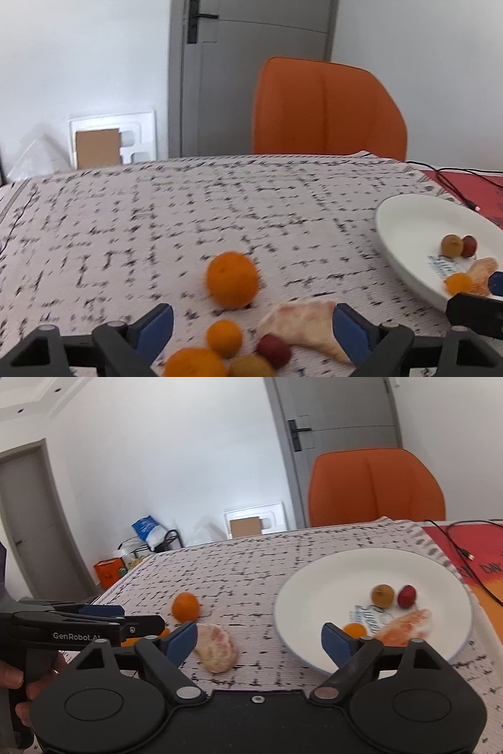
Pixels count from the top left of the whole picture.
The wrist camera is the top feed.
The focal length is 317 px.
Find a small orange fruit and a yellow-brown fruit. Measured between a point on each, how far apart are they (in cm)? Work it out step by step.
Small orange fruit: at (224, 338), depth: about 19.4 cm
Yellow-brown fruit: at (251, 373), depth: about 17.5 cm
Gap across the image: about 2.4 cm
Depth gap = 19.4 - 17.5 = 1.9 cm
Straight-line distance = sqrt(gap across the image^2 + depth gap^2) = sqrt(2.4^2 + 1.9^2) = 3.1 cm
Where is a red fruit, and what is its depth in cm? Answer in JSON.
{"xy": [273, 350], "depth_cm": 18.9}
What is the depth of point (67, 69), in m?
1.221
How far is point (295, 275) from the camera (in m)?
0.274
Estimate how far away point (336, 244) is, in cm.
31.5
